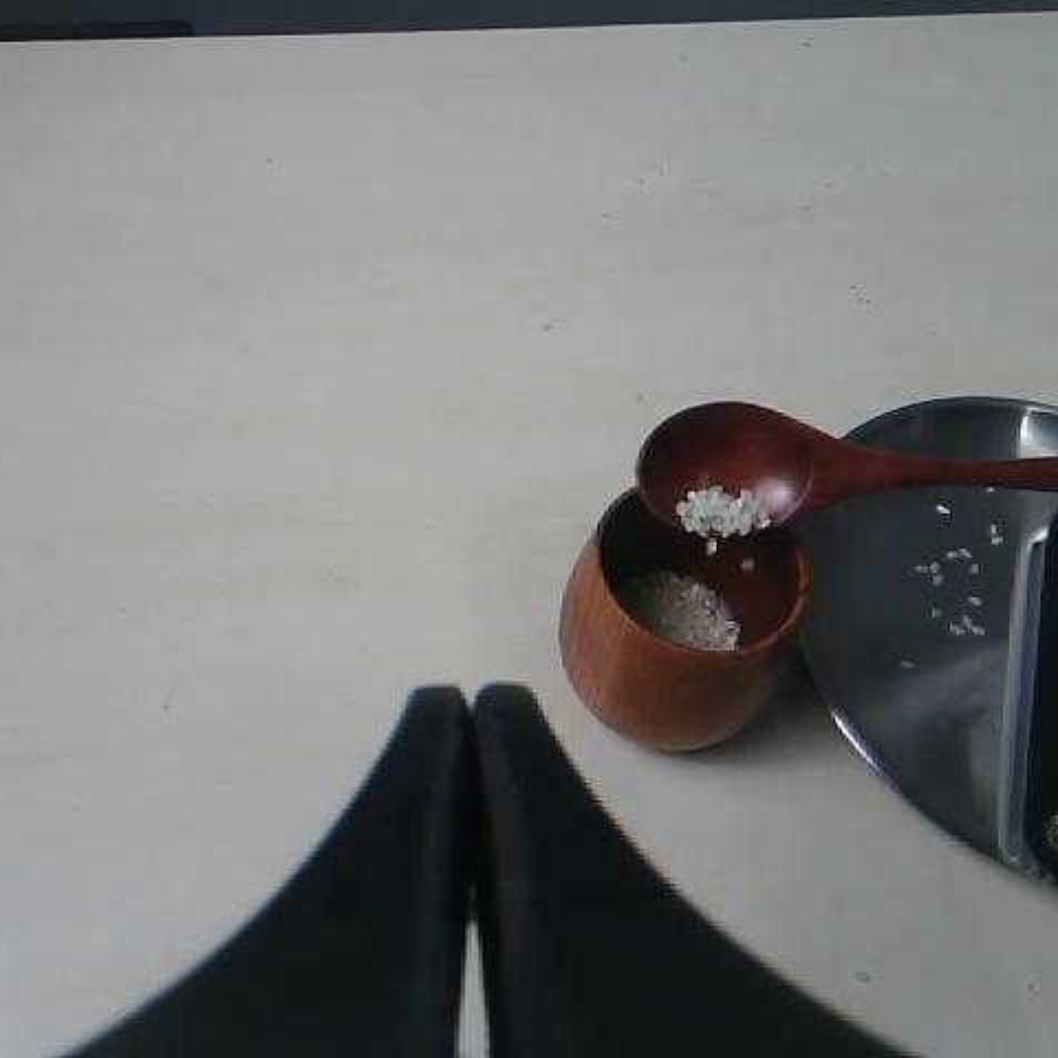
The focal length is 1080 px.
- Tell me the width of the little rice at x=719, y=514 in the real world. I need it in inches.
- about 0.7 inches
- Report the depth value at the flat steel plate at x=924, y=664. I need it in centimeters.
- about 40.7 centimeters
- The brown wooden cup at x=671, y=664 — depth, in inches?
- about 12.8 inches
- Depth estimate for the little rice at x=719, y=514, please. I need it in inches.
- about 13.3 inches
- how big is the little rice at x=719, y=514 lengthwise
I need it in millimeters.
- about 27 millimeters
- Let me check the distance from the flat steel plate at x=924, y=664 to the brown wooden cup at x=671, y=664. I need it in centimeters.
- about 13.8 centimeters
